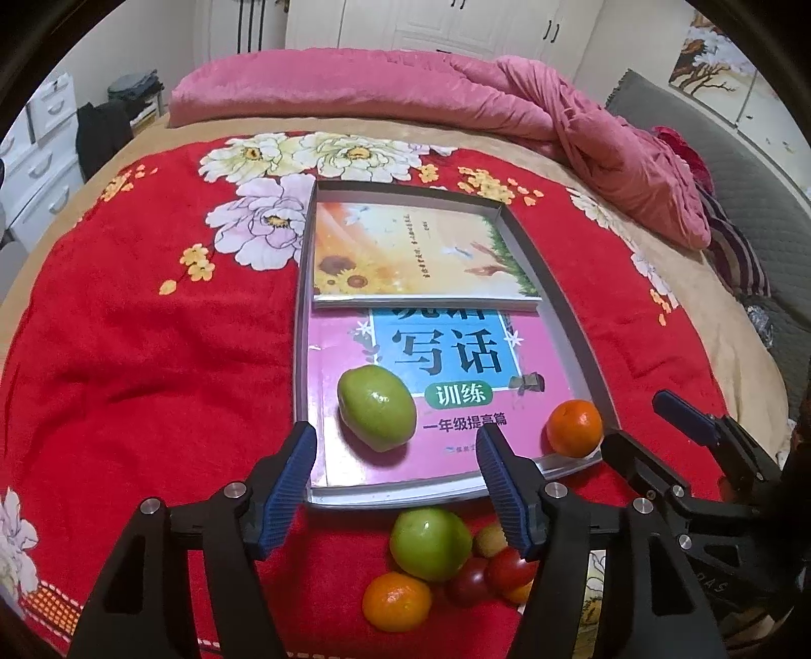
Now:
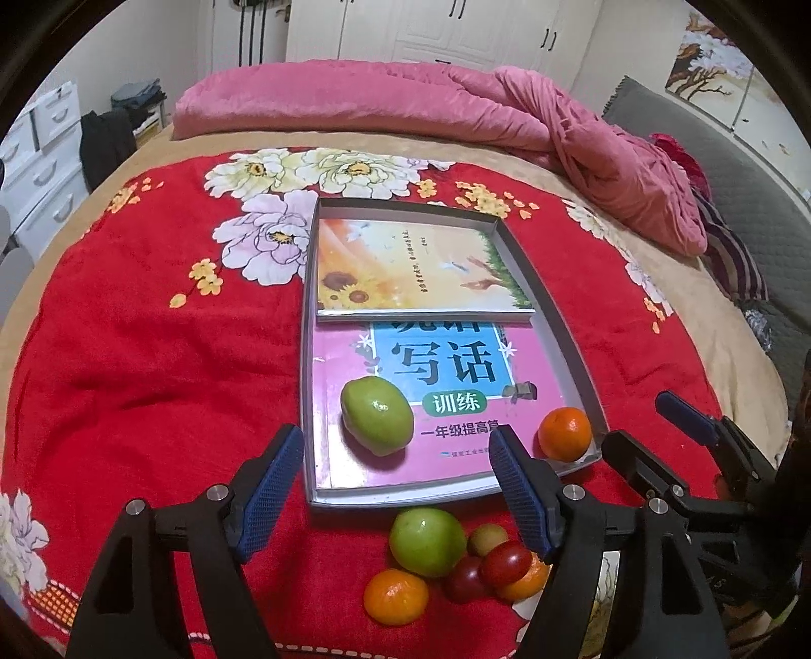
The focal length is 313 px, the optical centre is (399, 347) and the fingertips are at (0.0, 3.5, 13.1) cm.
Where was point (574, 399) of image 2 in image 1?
[582, 391]
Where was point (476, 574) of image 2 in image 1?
[481, 576]
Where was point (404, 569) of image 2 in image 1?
[405, 573]
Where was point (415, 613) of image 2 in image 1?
[418, 618]
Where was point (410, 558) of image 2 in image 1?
[412, 561]
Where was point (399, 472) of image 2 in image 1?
[400, 468]
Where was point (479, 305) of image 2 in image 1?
[484, 292]
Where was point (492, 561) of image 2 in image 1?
[499, 563]
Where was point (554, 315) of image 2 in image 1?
[562, 304]
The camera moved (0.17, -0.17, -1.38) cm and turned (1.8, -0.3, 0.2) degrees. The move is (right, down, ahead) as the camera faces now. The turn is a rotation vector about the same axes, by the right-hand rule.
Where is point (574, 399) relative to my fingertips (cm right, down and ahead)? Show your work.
Match in image 1: (582, 391)
Lens distortion: too large to triangulate
Depth by eye ≈ 24.2 cm
Right of the camera ≈ 15.3 cm
Down from the camera ≈ 4.6 cm
From the fingertips = (right, down, depth) − fingertips = (15.3, 4.6, 24.2) − (0.0, 3.5, 13.1) = (15.3, 1.1, 11.1) cm
Would closing now pinch that exact spot? no
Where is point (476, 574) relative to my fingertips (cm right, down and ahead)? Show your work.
Match in image 1: (481, 576)
Lens distortion: too large to triangulate
Depth by eye ≈ 15.0 cm
Right of the camera ≈ 4.7 cm
Down from the camera ≈ 13.8 cm
From the fingertips = (right, down, depth) − fingertips = (4.7, 13.8, 15.0) − (0.0, 3.5, 13.1) = (4.7, 10.3, 1.9) cm
Would closing now pinch that exact spot? no
